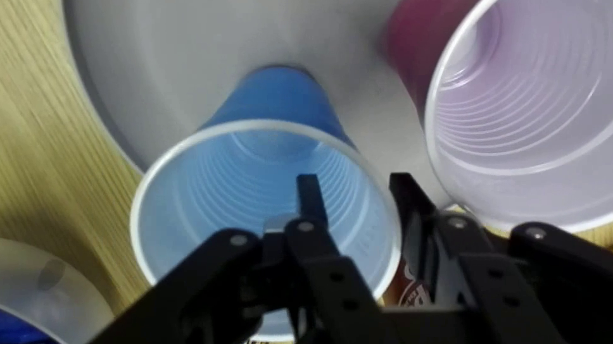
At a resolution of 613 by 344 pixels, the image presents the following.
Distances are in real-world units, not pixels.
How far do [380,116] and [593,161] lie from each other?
0.373ft

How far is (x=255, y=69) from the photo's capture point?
0.824 ft

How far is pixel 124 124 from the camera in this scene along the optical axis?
0.253 metres

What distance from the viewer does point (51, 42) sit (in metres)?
0.242

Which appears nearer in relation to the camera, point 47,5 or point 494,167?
point 494,167

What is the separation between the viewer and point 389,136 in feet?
0.896

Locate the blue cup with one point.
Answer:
(275, 98)

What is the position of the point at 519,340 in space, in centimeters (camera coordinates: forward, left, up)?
(8.0, -3.5, -2.8)

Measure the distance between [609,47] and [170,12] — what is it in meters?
0.195

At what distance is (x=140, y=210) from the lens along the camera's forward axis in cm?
15.6

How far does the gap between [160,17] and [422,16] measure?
0.134m

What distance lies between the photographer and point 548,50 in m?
0.211

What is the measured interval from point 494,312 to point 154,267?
11.6 centimetres

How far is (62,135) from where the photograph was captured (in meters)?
0.265

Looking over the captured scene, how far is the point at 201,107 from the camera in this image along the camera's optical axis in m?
0.259

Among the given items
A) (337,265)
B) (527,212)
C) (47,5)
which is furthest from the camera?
(47,5)

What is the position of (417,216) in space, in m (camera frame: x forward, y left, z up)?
(0.142, -0.033, -0.013)

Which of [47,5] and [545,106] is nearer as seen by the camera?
[545,106]
